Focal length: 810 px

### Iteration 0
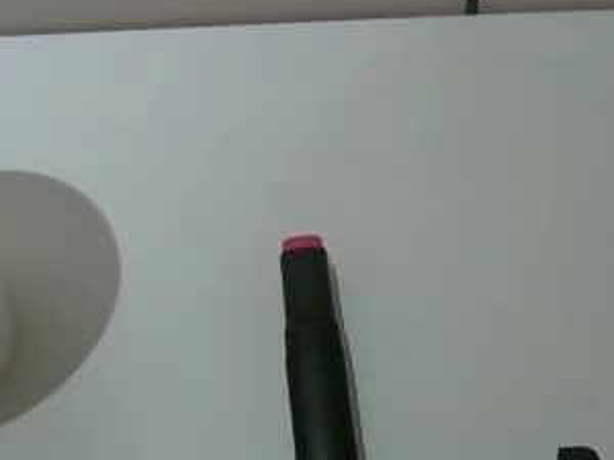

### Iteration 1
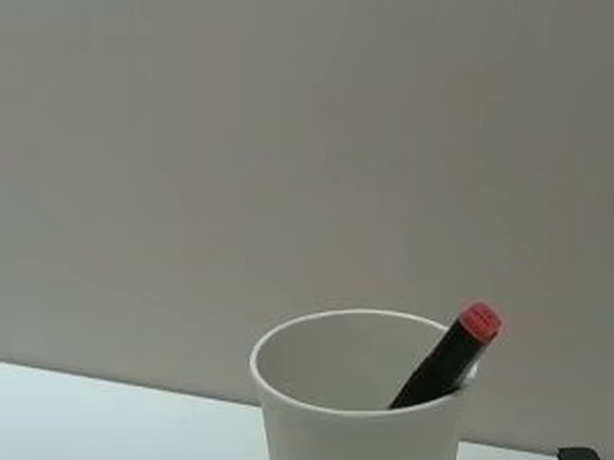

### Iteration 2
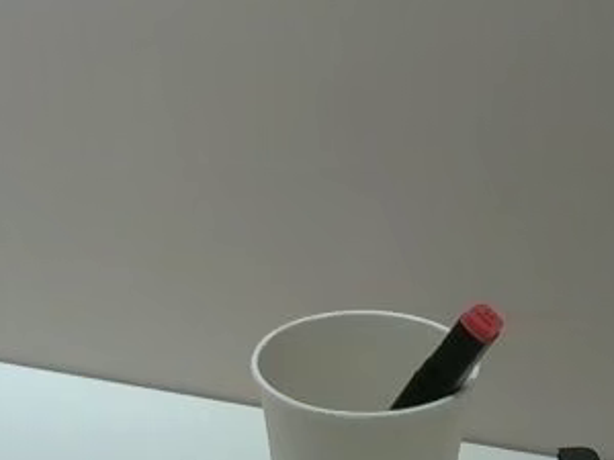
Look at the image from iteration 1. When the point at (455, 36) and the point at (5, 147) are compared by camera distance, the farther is the point at (5, 147).
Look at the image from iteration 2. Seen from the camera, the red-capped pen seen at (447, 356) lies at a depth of 26.8 centimetres.
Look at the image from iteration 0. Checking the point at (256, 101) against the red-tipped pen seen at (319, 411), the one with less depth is the red-tipped pen seen at (319, 411).
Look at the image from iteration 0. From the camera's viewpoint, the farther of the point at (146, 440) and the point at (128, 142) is the point at (128, 142).
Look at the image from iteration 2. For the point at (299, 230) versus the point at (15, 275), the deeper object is the point at (15, 275).
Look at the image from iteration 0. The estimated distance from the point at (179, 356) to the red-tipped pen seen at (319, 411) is 4.9 centimetres.
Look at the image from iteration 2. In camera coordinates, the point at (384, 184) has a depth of 40.8 centimetres.
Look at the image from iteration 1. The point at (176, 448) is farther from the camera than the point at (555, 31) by 9.2 centimetres.
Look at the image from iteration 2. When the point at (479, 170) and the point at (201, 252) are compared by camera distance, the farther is the point at (201, 252).
